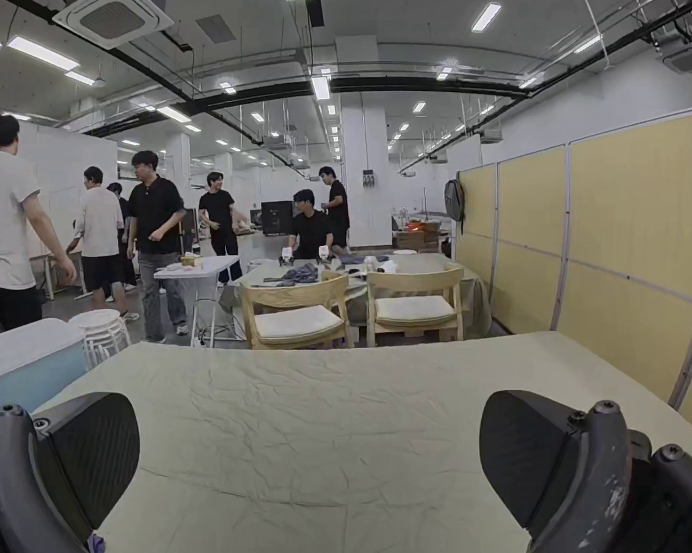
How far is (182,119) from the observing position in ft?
17.721

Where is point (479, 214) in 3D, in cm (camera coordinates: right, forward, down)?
(131.7, 274.2, -57.8)

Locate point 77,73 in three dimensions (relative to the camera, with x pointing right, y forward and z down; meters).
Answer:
(-6.197, 3.974, -4.651)

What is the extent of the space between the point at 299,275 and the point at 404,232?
15.468 feet

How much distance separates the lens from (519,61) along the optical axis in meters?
6.165

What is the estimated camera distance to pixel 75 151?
391.5 centimetres

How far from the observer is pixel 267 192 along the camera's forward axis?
26.721ft

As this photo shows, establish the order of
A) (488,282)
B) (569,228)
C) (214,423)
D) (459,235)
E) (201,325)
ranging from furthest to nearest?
1. (459,235)
2. (488,282)
3. (201,325)
4. (569,228)
5. (214,423)

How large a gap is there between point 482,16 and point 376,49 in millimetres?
2645

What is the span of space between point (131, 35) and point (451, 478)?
14.193ft

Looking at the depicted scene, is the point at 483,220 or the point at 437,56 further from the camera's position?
the point at 437,56

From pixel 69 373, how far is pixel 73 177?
566.7cm

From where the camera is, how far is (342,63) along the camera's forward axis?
221.32 inches

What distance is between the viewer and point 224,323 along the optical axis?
222.8 cm

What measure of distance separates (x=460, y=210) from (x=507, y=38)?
622.1 cm

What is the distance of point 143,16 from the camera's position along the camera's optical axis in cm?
179.8

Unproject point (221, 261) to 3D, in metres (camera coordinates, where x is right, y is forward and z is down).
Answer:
(-0.895, 2.058, -0.098)

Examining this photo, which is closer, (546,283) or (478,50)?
(546,283)

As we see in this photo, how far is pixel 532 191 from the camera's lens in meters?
1.803

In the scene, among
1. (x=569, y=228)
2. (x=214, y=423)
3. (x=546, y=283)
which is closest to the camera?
(x=214, y=423)

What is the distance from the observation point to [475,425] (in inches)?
28.22

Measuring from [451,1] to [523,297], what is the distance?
608.8 centimetres

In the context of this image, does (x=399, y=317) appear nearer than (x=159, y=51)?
Yes
